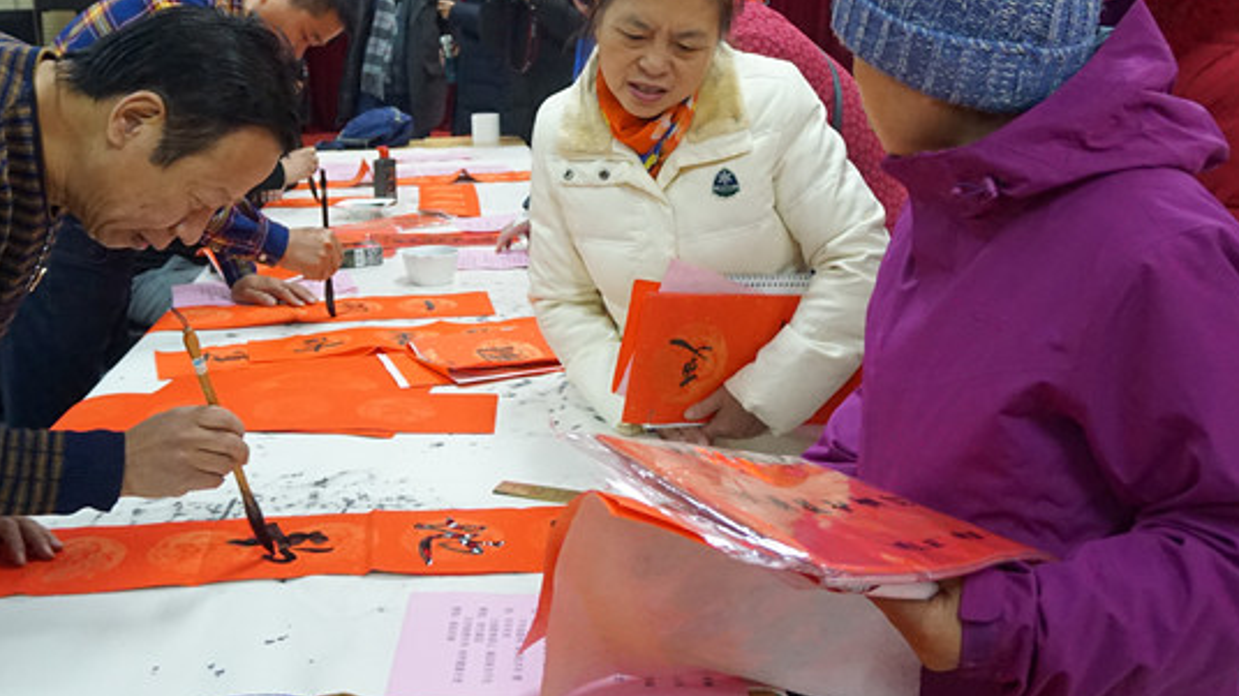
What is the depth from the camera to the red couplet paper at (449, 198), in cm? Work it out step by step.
Opposite edges: (418, 202), (479, 202)
Actual size across the view ≈ 16.5 cm
Size in pixels = 479 − 418 = 61 px
Focal length ≈ 1180 px
Depth = focal length × actual size / size in pixels = 1180 × 16.5 / 61 = 319.2 cm
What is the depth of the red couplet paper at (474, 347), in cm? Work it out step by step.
Opposite edges: (414, 358), (549, 347)
Actual size across the view ≈ 21.0 cm
Size in pixels = √((549 − 414)² + (358 − 347)²) = 135 px
Depth = focal length × actual size / size in pixels = 1180 × 21.0 / 135 = 183.6 cm
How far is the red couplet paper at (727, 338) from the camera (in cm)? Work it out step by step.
Opposite edges: (618, 352), (858, 371)
Actual size across the view ≈ 27.9 cm
Size in pixels = √((858 − 618)² + (371 − 352)²) = 241 px
Depth = focal length × actual size / size in pixels = 1180 × 27.9 / 241 = 136.6 cm
